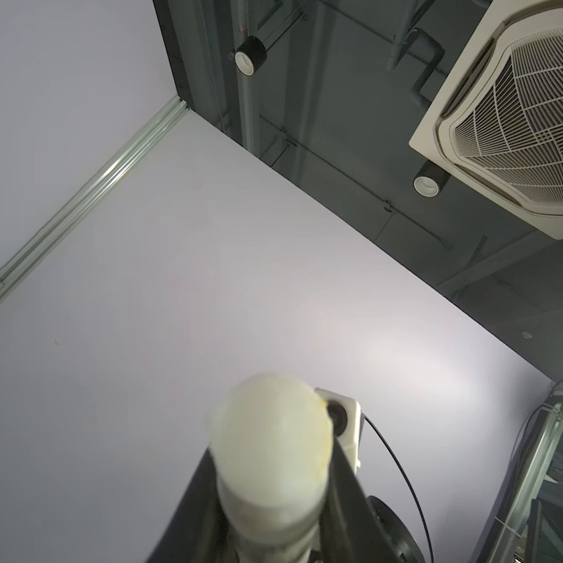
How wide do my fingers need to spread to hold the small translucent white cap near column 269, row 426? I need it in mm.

about 25 mm

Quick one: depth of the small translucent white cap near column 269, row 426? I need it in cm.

about 6.7 cm

